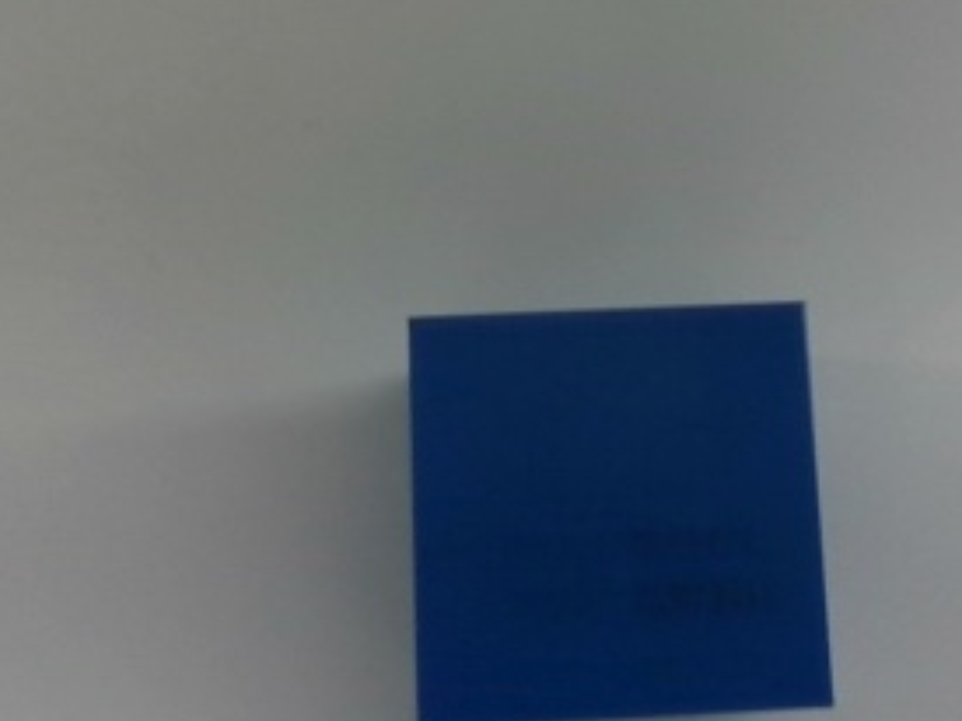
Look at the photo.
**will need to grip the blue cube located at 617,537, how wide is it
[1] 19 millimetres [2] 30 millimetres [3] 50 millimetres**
[3]

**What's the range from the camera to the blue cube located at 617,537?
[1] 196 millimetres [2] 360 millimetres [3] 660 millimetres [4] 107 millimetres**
[1]

